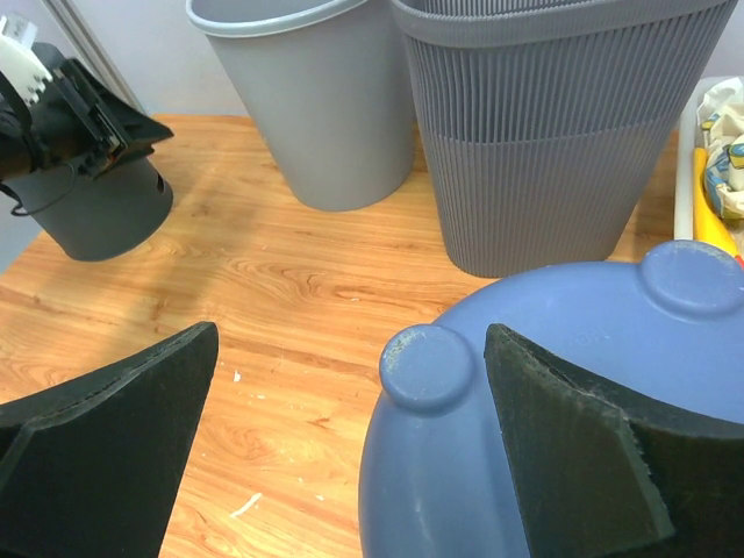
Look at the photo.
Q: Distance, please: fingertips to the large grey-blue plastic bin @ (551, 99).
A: 26.0 cm
